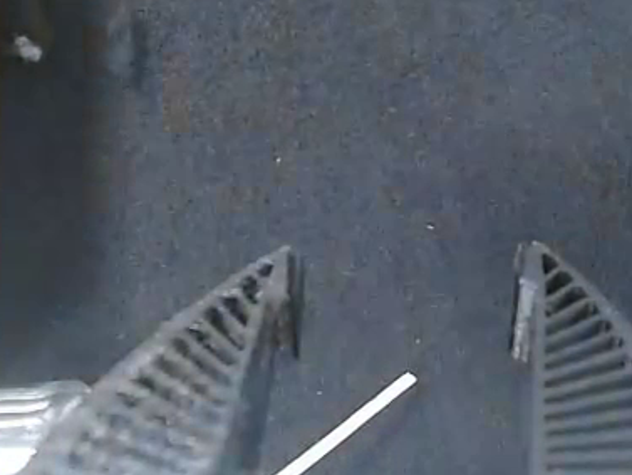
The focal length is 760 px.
**Please tell me the depth of the spot at pixel <473, 148> as seen from the camera. (in cm)**
20.8 cm

**How far does the camera sit from the white dip tube at <336, 440> (cm)?**
19.6 cm

**Distance between the white dip tube at <336, 440> and the spot at pixel <426, 341> please
(in cm)**
3.4 cm

**Tell me the distance from the viewpoint to the spot at pixel <426, 341>. (in cm)**
19.9 cm

**What is the distance between the camera and the spot at pixel <497, 373> (cm)?**
19.7 cm

**Range to the spot at pixel <322, 432> (cm)?**
19.7 cm

**Tell me if the spot at pixel <123, 74> is nearer to the camera than 10 cm. Return a boolean.**
false

